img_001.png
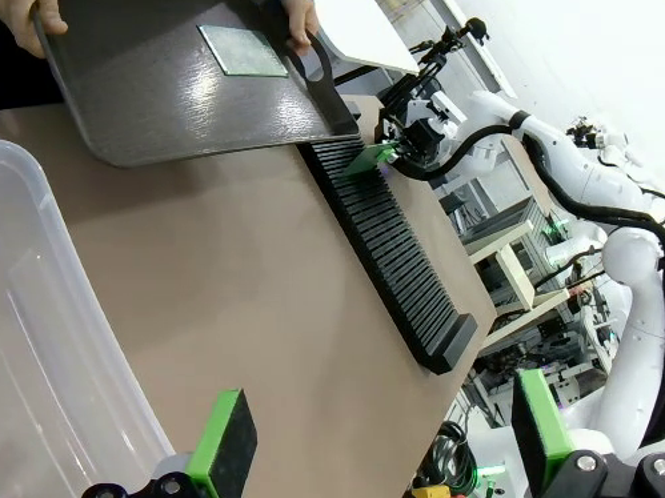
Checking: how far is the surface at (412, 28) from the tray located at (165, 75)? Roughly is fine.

331 cm

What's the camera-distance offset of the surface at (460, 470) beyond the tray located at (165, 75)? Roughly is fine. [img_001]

44 cm

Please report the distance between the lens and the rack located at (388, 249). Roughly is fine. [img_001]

79 cm

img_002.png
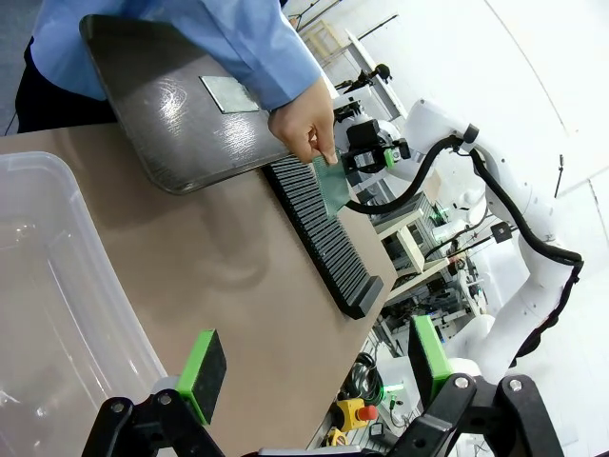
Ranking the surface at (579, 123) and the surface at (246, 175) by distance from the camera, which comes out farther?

the surface at (579, 123)

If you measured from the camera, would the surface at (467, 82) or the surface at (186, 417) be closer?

the surface at (186, 417)

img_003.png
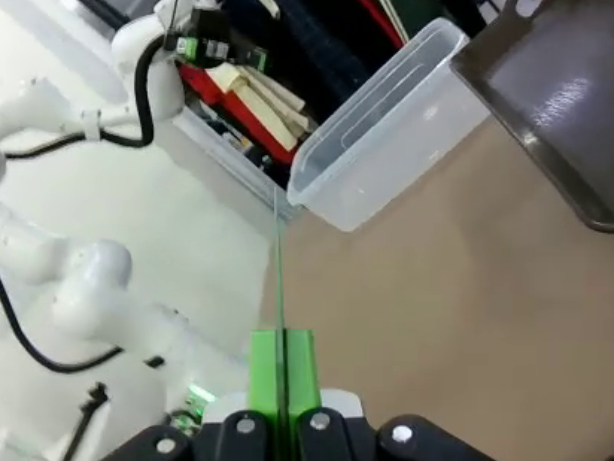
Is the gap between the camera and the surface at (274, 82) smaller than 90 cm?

no

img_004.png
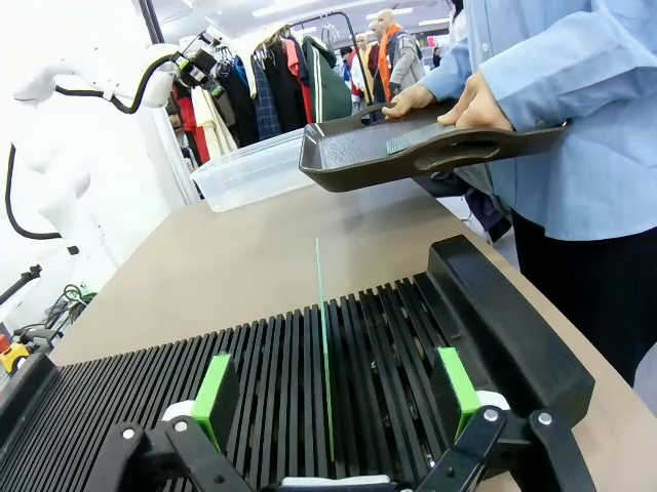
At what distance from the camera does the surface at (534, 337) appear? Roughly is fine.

17 cm

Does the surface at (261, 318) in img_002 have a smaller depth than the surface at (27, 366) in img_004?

no

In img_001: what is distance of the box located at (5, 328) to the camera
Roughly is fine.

32 cm

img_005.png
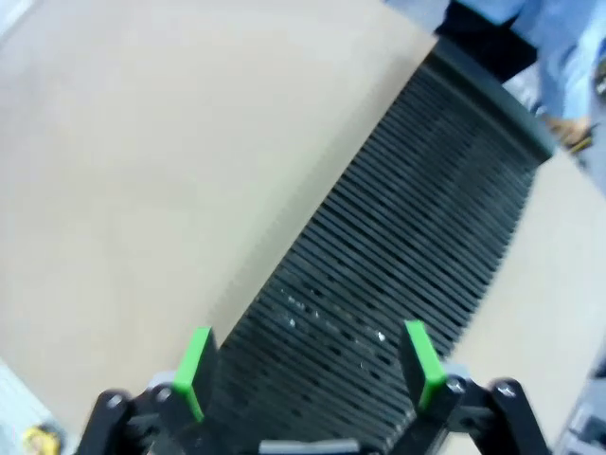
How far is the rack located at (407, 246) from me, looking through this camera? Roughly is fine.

29 cm

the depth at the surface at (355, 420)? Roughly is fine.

26 cm

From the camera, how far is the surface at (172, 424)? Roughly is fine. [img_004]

9 cm

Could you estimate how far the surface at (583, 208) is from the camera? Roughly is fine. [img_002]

276 cm

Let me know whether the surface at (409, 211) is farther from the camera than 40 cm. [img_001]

yes

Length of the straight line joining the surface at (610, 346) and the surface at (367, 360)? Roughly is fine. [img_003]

26 cm

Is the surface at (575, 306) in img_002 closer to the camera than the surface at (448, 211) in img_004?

no

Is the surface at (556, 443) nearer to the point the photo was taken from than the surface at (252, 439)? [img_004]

yes

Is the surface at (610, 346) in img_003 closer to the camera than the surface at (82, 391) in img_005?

no

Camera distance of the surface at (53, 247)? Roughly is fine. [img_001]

29 cm

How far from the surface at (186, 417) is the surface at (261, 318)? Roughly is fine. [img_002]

47 cm

